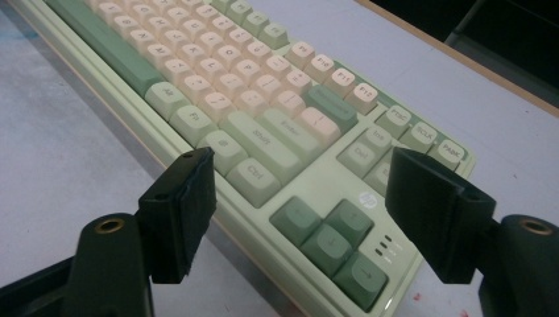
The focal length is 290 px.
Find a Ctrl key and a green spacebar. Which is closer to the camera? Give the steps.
Ctrl key: pixel (251, 178), depth ≈ 13.8 cm
Green spacebar: pixel (115, 50), depth ≈ 17.3 cm
Comparison: 13.8 < 17.3
Closer: Ctrl key
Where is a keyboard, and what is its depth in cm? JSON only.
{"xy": [201, 71], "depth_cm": 18.2}
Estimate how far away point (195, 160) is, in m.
0.088
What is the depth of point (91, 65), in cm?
17.3
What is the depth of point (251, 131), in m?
0.156
